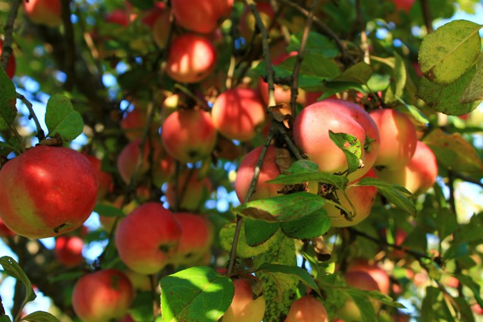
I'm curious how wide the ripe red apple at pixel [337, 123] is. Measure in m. Around 0.062 m.
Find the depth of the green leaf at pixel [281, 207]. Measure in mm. Around 541 mm.
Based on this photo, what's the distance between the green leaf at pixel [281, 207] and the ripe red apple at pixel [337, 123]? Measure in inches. Around 4.8 in.
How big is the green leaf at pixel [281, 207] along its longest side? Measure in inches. Around 2.5 in.
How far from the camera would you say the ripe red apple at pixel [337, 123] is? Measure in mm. Around 632 mm.
